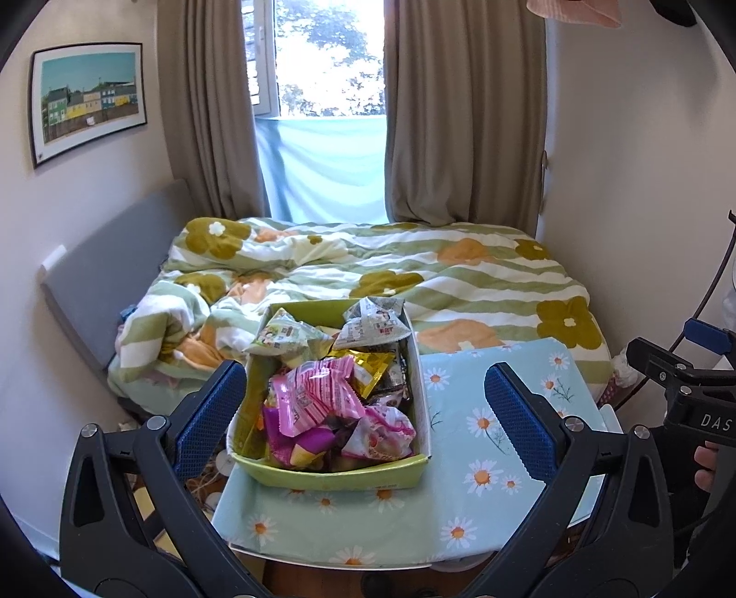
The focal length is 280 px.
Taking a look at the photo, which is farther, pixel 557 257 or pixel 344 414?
pixel 557 257

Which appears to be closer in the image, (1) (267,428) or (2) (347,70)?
(1) (267,428)

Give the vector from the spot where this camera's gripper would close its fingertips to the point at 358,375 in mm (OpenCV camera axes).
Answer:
(-12, 97, 253)

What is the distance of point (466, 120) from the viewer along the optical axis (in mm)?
1162

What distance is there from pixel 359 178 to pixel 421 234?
581mm

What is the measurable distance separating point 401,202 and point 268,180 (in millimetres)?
807

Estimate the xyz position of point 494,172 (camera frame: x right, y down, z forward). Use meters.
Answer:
(0.712, -0.612, 1.389)

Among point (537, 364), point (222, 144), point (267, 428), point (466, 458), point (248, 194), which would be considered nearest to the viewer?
point (267, 428)

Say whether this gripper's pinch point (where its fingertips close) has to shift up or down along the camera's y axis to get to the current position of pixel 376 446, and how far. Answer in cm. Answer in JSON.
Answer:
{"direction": "down", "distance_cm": 16.2}

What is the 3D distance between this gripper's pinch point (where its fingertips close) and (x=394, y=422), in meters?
0.247

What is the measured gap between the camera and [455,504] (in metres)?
0.302

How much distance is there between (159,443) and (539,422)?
0.114 m

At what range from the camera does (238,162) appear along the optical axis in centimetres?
130.7

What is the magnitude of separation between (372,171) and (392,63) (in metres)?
0.652

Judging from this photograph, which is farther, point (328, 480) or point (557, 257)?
point (557, 257)

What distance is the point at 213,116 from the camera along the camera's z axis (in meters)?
1.122

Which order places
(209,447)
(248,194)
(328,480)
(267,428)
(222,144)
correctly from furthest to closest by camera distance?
(248,194) > (222,144) > (267,428) > (328,480) > (209,447)

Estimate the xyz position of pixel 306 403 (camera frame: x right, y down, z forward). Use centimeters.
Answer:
(-7.3, 14.7, 31.3)

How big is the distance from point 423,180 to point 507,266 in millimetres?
589

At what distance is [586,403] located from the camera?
1.298ft

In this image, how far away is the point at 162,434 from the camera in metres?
0.059

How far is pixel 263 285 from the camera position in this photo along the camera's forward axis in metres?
1.091

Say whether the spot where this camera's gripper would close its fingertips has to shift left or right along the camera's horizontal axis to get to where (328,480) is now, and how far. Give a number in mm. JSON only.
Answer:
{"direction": "left", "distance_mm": 45}

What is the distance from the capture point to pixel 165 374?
67.1 centimetres

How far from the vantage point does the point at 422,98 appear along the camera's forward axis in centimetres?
113.1

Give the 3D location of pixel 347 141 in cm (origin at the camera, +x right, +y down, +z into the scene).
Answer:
(-11.0, -79.2, 146.7)

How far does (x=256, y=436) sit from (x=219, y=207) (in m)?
1.433
